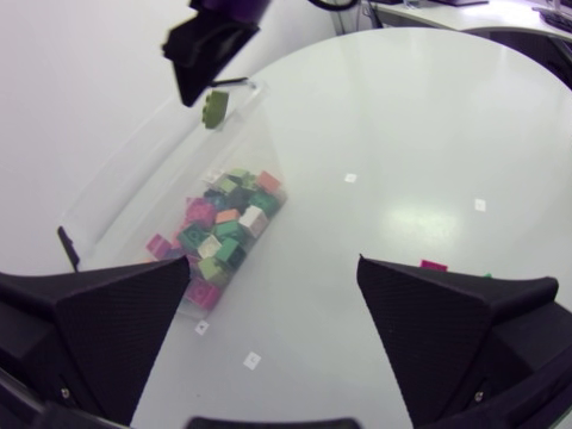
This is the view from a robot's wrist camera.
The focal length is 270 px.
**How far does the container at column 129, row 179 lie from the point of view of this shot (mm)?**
around 333 millimetres

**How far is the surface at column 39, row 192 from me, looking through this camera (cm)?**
around 37.8 centimetres

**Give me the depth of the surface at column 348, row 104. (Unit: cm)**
around 50.9 centimetres

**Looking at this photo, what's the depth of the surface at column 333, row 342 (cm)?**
around 26.2 centimetres

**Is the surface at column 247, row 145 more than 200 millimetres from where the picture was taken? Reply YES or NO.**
YES

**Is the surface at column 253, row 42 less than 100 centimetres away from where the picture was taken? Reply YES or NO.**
YES

